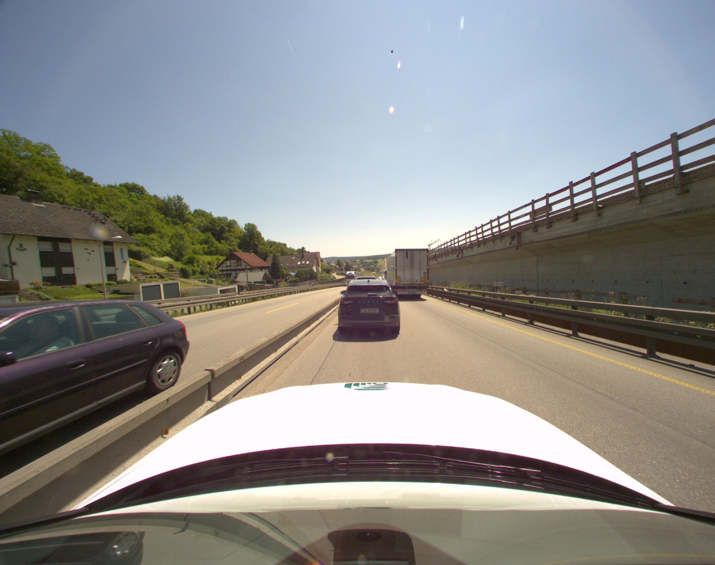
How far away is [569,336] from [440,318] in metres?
4.29

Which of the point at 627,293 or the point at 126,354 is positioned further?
the point at 627,293

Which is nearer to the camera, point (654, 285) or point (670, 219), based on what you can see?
point (670, 219)

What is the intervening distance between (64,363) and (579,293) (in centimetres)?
1437

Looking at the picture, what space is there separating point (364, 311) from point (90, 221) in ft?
157

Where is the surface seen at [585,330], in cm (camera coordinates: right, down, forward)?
(676, 149, 812)

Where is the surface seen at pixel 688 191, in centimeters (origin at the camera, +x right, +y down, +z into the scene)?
(909, -247, 746)

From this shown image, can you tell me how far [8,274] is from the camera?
26506mm

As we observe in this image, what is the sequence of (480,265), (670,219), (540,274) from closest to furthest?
(670,219) → (540,274) → (480,265)

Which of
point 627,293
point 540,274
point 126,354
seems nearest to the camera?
point 126,354

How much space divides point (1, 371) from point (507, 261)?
22.0 metres

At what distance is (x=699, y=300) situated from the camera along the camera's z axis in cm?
699

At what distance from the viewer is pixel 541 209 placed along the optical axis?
44.5 feet

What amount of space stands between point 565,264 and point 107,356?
56.0 ft

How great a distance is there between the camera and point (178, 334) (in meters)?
4.12

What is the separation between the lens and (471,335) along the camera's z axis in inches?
290

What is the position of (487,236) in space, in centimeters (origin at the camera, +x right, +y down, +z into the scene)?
(927, -326, 1984)

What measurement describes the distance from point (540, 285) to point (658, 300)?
20.9 ft

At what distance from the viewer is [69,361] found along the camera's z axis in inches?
104

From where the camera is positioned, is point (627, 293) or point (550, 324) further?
point (627, 293)

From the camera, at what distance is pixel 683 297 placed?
8.61m

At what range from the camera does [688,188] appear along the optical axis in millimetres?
7496

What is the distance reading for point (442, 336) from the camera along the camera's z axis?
24.1 feet
